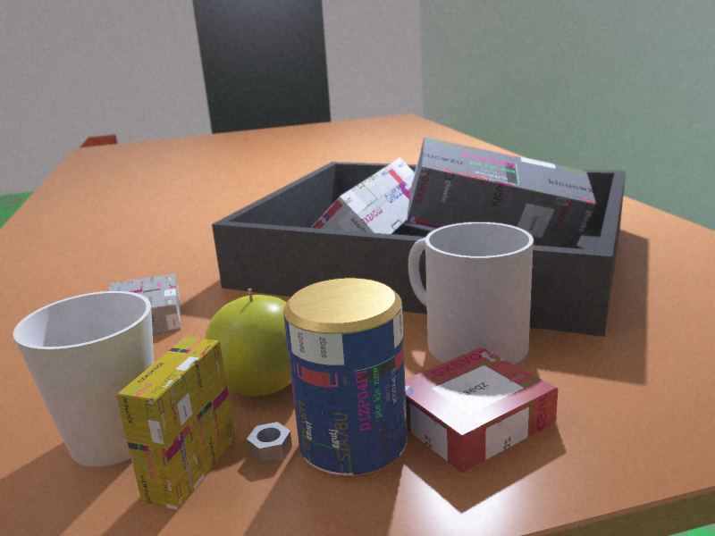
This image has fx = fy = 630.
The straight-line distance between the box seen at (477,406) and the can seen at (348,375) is 10.0 centimetres.
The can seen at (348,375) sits 37.2 centimetres from the camera.
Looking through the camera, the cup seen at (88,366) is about 39.2 centimetres away.
